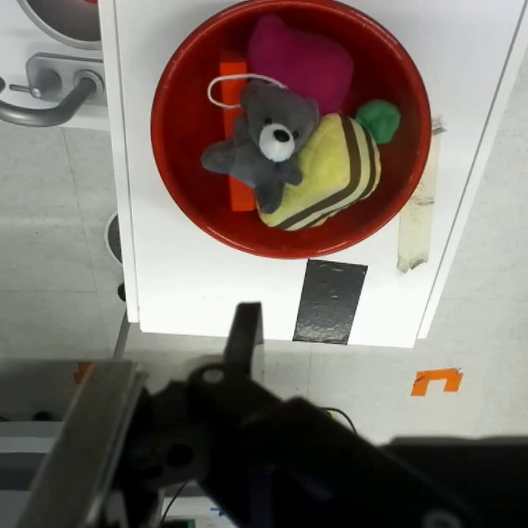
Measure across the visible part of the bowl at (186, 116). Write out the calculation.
Real size ≈ 15.5 cm
Edge pixels: (151, 129), (430, 129)
Size in pixels = 430 - 151 = 279 px
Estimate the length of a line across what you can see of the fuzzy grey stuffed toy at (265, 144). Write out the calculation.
Real size ≈ 5.6 cm
Edge pixels: (242, 182), (298, 95)
Size in pixels = √((298 - 242)² + (182 - 95)²) = 103 px
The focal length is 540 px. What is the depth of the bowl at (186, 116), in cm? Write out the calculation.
Depth = focal length × real size / size in pixels = 540 × 15.5 / 279 = 30.0 cm
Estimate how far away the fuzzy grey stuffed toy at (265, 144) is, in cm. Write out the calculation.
Depth = focal length × real size / size in pixels = 540 × 5.6 / 103 = 29.4 cm
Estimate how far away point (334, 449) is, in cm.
8.6
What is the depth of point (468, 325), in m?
1.486
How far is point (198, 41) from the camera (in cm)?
27.5
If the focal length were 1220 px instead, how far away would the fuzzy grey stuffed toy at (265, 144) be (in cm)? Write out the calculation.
Depth = focal length × real size / size in pixels = 1220 × 5.6 / 103 = 66.3 cm
